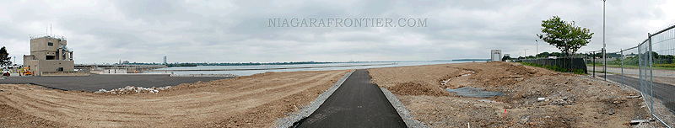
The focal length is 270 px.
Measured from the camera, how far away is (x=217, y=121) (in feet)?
27.8

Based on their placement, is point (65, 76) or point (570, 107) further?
point (65, 76)

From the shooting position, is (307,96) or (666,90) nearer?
(666,90)

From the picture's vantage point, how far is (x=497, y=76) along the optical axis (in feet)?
63.9

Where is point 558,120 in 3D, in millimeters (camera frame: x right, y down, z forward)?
(5485, 1389, 6617)

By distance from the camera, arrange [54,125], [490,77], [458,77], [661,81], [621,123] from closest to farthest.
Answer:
[661,81], [621,123], [54,125], [490,77], [458,77]

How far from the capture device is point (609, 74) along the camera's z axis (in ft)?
42.3

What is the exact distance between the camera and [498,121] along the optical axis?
7453mm

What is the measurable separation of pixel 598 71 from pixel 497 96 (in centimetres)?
714

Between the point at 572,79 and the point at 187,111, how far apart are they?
660 inches

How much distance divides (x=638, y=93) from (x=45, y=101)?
21.9 m

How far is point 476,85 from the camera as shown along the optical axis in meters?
18.4

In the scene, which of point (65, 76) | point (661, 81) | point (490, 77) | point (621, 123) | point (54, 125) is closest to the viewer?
point (661, 81)

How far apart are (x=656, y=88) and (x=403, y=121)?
516 centimetres

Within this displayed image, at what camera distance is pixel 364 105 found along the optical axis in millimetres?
10945

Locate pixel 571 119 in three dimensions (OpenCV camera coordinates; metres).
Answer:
(6.03, 1.42, 6.88)

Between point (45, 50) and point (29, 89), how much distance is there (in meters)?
52.1

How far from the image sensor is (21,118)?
8.61 metres

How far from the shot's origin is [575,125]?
6367 millimetres

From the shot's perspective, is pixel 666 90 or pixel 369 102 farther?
pixel 369 102

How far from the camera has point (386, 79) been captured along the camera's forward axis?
26188mm

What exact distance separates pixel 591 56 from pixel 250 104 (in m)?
20.0

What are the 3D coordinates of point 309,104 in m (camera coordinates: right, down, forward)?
(-1.22, 1.77, 11.57)
